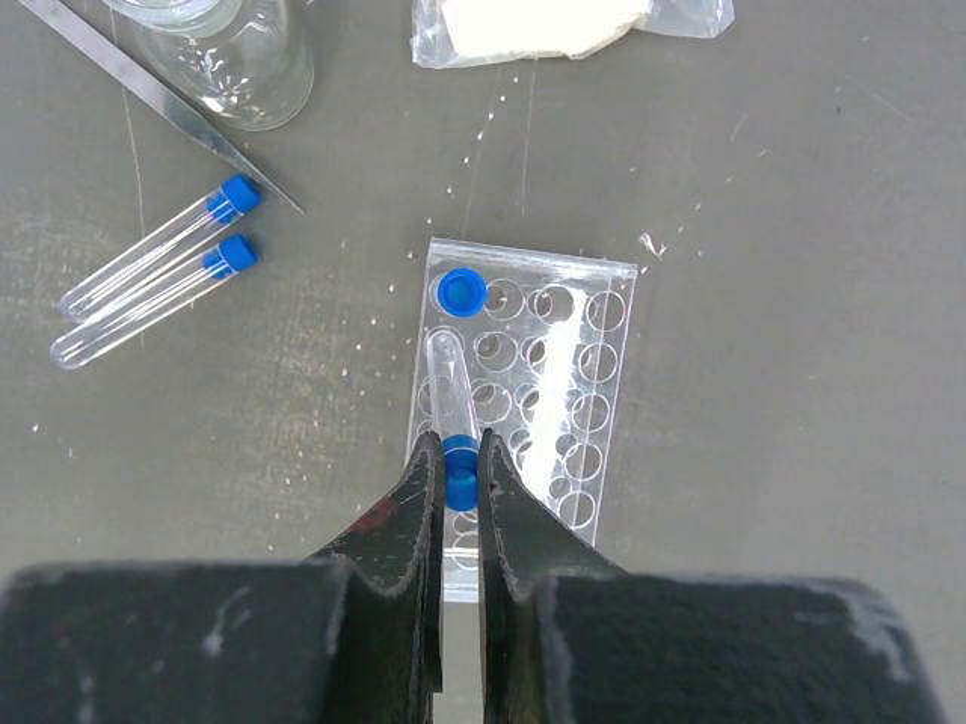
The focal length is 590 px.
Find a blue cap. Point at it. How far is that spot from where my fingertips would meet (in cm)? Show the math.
Where the fingertips would meet: at (468, 447), depth ≈ 14.9 cm
Blue cap: at (461, 293), depth ≈ 17.4 cm
Forward = object depth - fingertip depth = 17.4 - 14.9 = 2.5 cm
Right of the fingertips ≈ -0.3 cm
Down from the fingertips ≈ -4.2 cm
Straight-line distance = √(forward² + right² + down²) = √(2.5² + (-0.3)² + (-4.2)²) = 4.9 cm
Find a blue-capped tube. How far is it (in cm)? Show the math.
Location: (216, 264)
Opposite edges: (143, 288), (161, 319)
Apparent size = √((161 - 143)² + (319 - 288)²) = 36 px
Physical size ≈ 1.4 cm
Distance = focal length · physical size / apparent size = 590 · 1.4 / 36 = 22.9 cm
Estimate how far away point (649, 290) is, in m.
0.251
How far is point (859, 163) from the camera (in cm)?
25.4
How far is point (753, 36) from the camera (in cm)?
24.1
